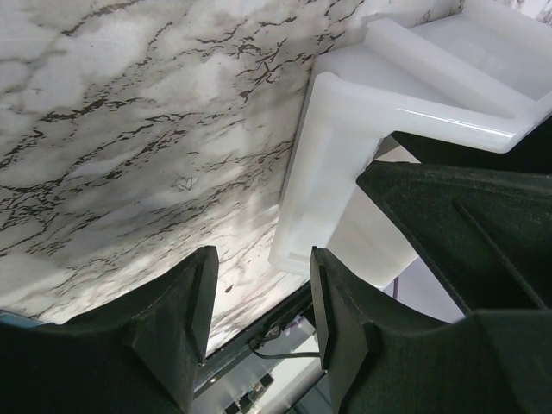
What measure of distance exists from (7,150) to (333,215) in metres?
0.122

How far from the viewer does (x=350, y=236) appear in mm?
229

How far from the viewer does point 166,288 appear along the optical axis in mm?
94

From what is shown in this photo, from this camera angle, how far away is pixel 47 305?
0.131 m

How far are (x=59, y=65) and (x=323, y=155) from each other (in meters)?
0.091

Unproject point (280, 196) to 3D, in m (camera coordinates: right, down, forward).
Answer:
(0.001, -0.009, 0.209)

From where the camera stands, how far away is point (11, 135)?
0.265 ft

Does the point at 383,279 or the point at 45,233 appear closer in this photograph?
the point at 45,233

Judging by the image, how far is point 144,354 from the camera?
2.66 inches

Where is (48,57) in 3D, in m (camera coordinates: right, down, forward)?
(-0.052, -0.034, 0.075)

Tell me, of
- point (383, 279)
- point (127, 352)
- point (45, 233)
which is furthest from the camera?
point (383, 279)

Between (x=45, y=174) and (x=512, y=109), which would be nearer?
(x=45, y=174)

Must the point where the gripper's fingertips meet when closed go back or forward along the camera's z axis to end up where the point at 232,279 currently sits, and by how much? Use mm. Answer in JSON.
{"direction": "forward", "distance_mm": 103}

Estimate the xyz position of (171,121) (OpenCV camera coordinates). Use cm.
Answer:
(-3.5, -3.0, 11.1)

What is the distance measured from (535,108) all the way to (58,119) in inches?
6.29

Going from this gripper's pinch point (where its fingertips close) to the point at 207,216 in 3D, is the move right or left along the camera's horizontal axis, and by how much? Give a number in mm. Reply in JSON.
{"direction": "left", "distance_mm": 28}

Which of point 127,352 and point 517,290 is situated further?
point 517,290

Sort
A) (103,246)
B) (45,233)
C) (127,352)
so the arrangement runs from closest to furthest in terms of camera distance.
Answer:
(127,352)
(45,233)
(103,246)

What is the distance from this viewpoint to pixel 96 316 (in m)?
0.072

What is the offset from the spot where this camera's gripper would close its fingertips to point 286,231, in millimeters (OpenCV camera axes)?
(11, -8, 28)

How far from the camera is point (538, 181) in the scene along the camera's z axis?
0.109 meters

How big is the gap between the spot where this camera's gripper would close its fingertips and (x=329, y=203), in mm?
38

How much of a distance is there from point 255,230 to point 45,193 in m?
0.134

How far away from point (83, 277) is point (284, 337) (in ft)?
1.522

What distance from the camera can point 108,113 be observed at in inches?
3.70

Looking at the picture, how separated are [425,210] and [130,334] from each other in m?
0.108

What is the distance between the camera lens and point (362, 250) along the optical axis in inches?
8.91
